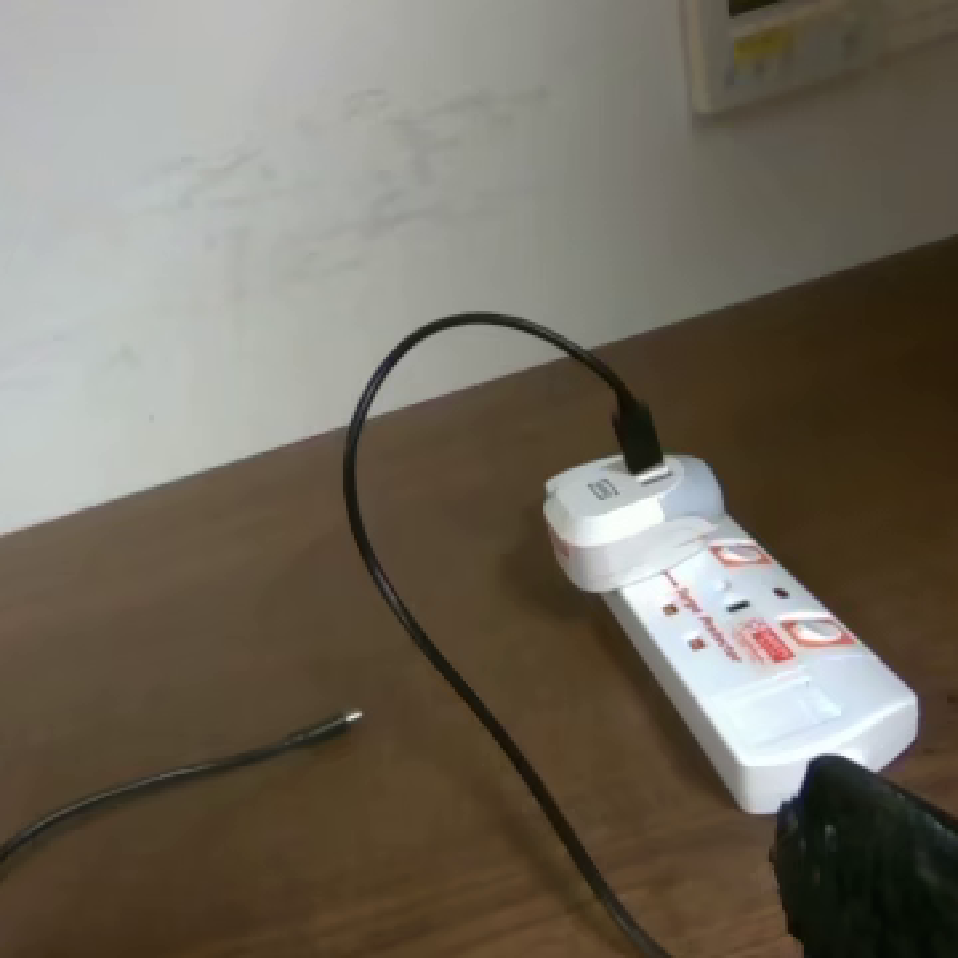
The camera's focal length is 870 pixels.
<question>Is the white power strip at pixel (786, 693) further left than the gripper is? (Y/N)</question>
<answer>N</answer>
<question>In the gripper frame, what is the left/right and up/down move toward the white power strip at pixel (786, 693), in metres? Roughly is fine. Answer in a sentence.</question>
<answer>The sideways and vertical offset from the gripper's axis to the white power strip at pixel (786, 693) is 0.13 metres to the right and 0.11 metres down.</answer>
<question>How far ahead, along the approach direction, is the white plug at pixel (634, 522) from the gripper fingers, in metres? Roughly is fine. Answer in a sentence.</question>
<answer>The gripper's remaining advance to be level with the white plug at pixel (634, 522) is 0.24 metres.</answer>
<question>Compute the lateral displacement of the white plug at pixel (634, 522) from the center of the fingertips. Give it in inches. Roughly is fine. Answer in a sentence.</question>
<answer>Measured sideways from the fingers, the position of the white plug at pixel (634, 522) is 4 inches to the right.</answer>
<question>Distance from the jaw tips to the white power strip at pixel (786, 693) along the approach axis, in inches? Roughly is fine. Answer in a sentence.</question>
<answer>The fingertips would draw even with the white power strip at pixel (786, 693) after a forward move of 6 inches.</answer>
